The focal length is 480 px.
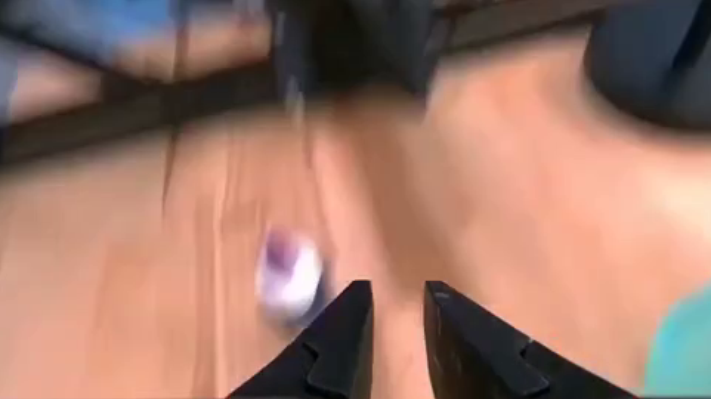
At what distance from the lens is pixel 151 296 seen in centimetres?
33.1

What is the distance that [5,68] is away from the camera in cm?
55.2

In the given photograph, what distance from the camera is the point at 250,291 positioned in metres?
0.322

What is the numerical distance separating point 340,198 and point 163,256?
0.453 ft

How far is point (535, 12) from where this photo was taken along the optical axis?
0.449 metres

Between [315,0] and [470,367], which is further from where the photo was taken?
[315,0]

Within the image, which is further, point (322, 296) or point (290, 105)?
point (290, 105)

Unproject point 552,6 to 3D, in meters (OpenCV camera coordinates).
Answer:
(0.183, -0.179, 0.450)

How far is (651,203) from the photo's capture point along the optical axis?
0.321 meters

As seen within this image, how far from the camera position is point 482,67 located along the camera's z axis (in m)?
0.432

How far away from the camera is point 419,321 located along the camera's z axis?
29.2 cm

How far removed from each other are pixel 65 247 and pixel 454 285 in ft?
0.977

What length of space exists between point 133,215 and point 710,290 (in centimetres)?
40.2

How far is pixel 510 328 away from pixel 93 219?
38.8 centimetres

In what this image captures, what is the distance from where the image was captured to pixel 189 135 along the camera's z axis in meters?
0.432

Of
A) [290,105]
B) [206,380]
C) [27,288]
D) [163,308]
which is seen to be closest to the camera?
[206,380]

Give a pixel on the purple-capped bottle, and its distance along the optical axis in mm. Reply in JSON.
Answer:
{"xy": [286, 274], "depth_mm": 214}

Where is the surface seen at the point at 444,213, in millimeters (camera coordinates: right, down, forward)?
(63, 10, 340)
